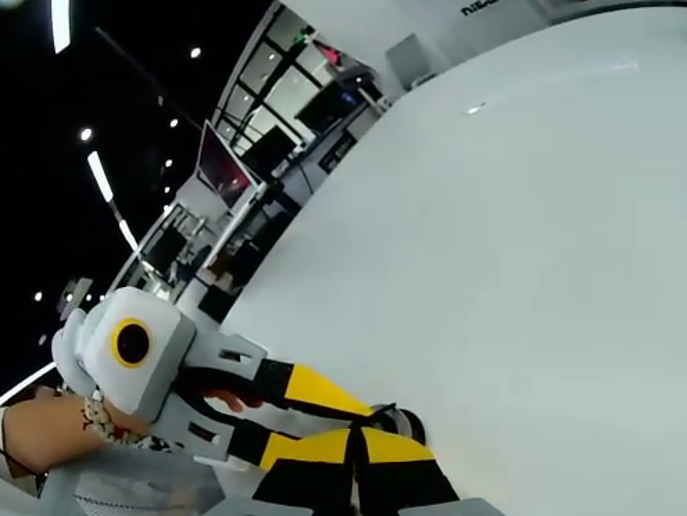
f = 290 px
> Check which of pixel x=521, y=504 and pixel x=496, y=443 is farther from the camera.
That's pixel x=496, y=443.
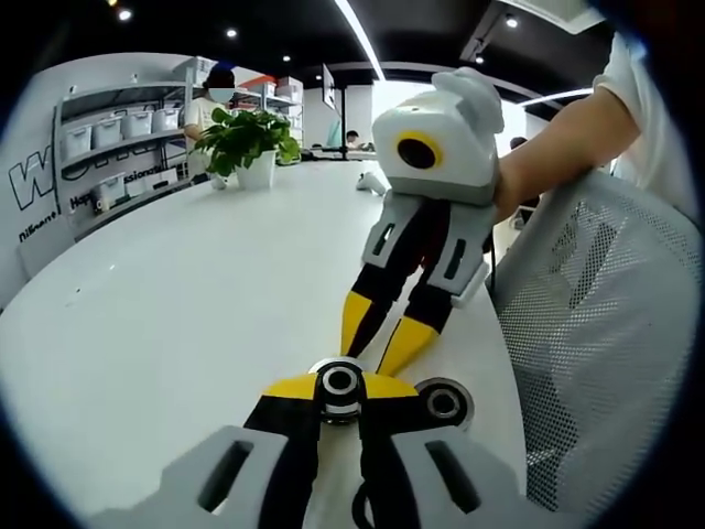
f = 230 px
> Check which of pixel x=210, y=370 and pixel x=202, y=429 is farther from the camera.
That's pixel x=210, y=370.
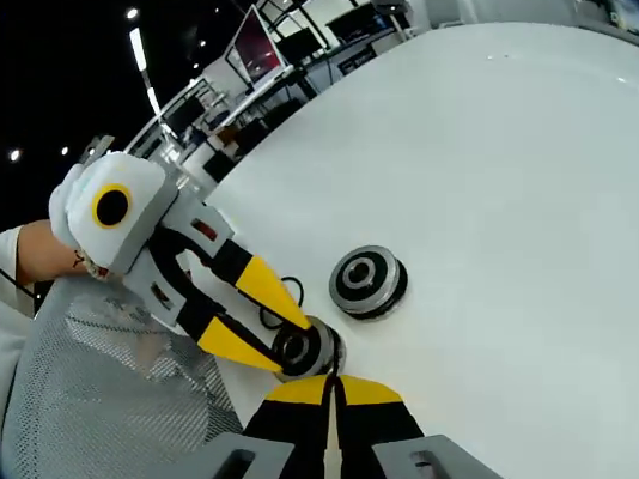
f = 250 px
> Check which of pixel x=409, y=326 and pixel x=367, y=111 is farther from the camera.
That's pixel x=367, y=111.
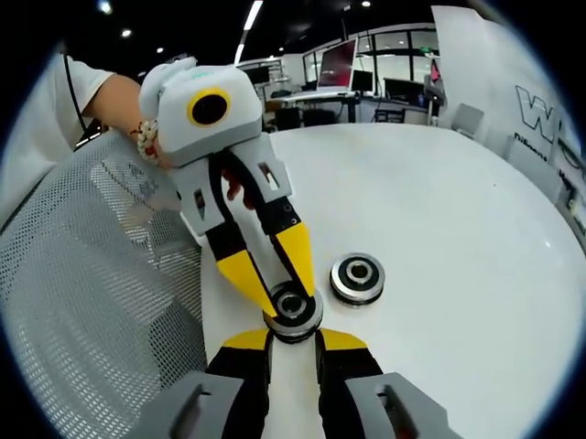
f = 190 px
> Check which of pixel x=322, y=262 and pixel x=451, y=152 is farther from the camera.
That's pixel x=451, y=152.
